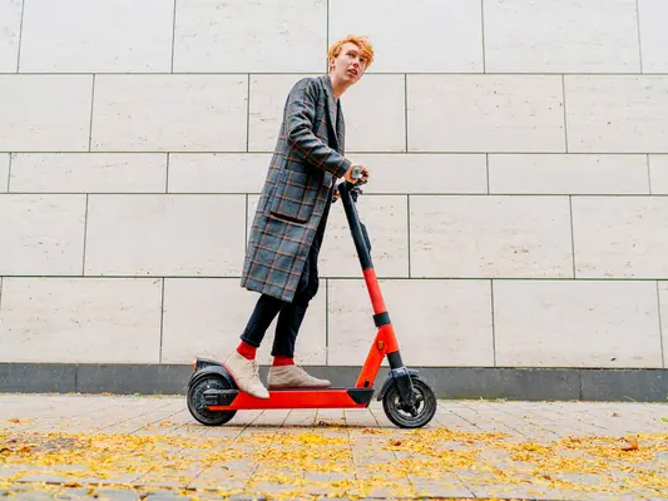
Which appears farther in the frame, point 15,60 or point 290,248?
point 15,60

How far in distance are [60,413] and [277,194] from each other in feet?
6.36

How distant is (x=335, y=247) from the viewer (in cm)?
426

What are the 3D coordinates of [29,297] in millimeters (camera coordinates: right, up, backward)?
(-2400, -370, -4225)

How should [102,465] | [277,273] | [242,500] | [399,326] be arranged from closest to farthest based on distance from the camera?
[242,500] < [102,465] < [277,273] < [399,326]

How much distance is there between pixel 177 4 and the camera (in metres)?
4.53

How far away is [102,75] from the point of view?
448 cm

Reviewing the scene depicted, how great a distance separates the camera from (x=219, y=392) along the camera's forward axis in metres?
2.86

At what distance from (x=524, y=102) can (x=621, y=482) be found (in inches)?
129

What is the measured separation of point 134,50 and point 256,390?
3203 mm

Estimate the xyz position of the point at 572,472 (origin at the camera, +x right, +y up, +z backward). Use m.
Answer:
(0.90, -0.84, -2.05)

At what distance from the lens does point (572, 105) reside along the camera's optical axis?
4427 millimetres

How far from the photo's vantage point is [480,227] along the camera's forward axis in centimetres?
428

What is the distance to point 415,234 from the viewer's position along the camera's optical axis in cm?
427

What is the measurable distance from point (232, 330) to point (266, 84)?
6.64 feet

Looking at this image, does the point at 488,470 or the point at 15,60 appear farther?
the point at 15,60

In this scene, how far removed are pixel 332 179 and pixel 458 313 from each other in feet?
5.77

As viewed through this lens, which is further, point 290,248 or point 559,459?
point 290,248

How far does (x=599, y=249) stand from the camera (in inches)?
168

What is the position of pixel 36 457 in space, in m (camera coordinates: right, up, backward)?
(-1.19, -0.83, -2.14)

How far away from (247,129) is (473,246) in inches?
80.6

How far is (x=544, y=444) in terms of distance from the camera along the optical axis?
257 centimetres

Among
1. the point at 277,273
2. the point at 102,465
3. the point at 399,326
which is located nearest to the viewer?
the point at 102,465
